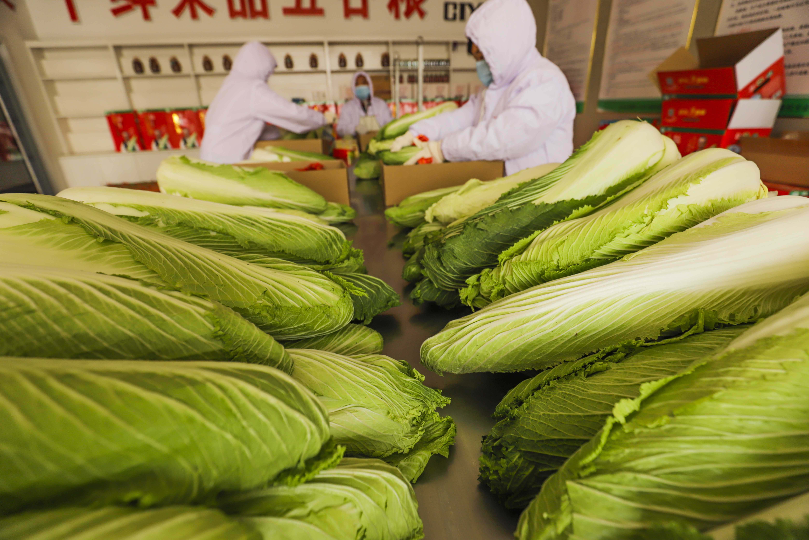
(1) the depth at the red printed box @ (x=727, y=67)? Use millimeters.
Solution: The red printed box @ (x=727, y=67) sits about 1330 mm away.
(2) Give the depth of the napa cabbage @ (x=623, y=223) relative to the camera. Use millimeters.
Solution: It's about 617 mm away.
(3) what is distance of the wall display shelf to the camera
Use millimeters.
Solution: I'd say 3314 mm.
